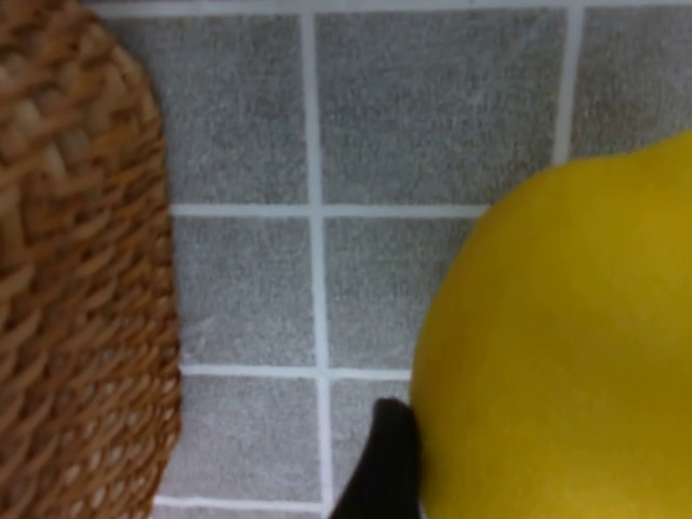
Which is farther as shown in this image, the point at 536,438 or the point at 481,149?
the point at 481,149

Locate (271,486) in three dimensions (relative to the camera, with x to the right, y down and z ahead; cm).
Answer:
(-1.8, 5.3, 16.5)

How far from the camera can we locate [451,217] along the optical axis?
13.5 centimetres

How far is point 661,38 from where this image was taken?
120 millimetres

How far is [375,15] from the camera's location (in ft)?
0.403

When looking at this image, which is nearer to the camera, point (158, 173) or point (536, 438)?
point (536, 438)

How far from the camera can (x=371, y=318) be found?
14.6 cm

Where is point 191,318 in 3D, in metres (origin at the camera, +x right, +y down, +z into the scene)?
(-0.035, 0.010, 0.149)

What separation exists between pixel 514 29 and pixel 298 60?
4.0 cm

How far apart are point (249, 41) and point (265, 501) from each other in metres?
0.110

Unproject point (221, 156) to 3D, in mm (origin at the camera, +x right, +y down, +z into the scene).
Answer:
(-25, -24, 135)

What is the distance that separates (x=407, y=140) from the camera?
131mm

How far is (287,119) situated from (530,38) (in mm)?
48

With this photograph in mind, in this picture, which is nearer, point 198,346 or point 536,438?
point 536,438

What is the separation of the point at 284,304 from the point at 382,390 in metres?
0.031

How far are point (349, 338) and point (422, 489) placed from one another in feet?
0.165

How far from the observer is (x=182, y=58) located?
0.129 m

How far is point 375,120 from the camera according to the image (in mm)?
130

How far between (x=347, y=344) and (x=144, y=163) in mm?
58

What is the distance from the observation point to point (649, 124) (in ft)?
0.413

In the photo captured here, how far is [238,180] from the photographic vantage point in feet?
0.448
